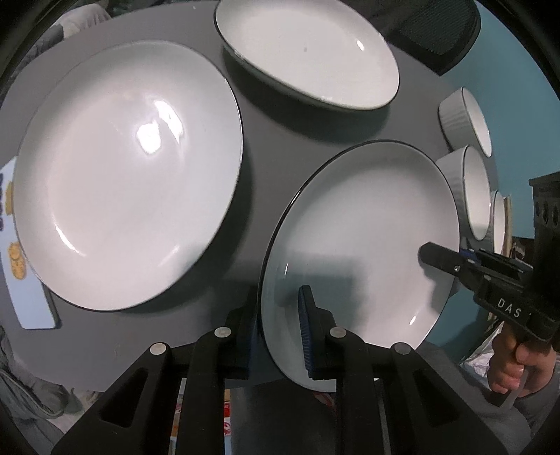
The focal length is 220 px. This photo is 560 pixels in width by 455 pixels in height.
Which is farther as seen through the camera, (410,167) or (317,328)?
(410,167)

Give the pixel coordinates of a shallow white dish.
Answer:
(308, 49)

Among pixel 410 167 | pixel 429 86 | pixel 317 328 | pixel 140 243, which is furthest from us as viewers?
pixel 429 86

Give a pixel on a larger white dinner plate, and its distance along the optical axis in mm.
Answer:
(126, 175), 94 mm

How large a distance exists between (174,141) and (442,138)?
0.276 meters

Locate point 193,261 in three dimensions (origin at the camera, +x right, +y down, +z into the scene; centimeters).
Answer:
(-4.6, 1.4, 10.9)

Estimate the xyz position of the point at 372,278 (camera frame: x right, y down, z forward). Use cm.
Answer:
(6.7, 3.1, 14.2)

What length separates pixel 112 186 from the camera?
9.1 centimetres

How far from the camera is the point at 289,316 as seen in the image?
119mm

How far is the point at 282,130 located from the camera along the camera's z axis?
0.399 feet

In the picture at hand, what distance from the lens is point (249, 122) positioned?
0.115 meters

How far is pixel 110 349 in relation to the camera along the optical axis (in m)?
0.094

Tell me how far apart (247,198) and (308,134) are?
59 millimetres

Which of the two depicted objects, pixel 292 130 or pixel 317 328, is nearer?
pixel 317 328

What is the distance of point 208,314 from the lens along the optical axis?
115 mm

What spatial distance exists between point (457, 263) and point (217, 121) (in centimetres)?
18.9

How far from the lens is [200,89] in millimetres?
102

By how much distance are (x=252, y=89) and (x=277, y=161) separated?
5.4 cm

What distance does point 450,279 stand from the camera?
0.136m
